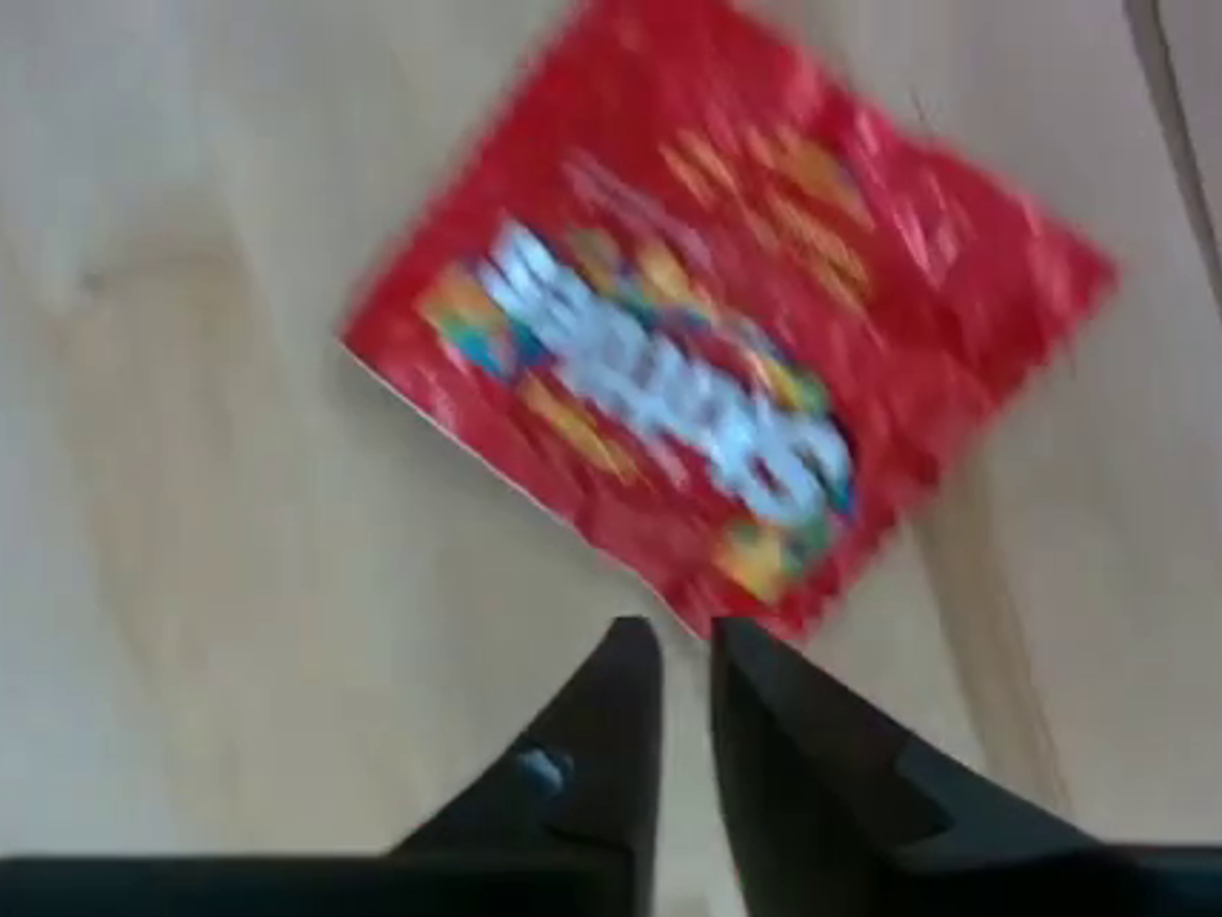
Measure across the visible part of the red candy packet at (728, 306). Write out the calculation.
Actual size ≈ 8.2 cm
Opposite edges: (498, 124), (941, 476)
Size in pixels = √((941 - 498)² + (476 - 124)²) = 566 px
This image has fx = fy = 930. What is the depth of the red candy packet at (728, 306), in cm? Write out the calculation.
Depth = focal length · actual size / size in pixels = 930 · 8.2 / 566 = 13.5 cm
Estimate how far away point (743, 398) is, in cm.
13.0
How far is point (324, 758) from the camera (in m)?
0.157
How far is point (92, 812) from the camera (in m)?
0.171
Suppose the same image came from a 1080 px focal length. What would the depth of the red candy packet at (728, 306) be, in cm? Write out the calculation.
Depth = focal length · actual size / size in pixels = 1080 · 8.2 / 566 = 15.6 cm
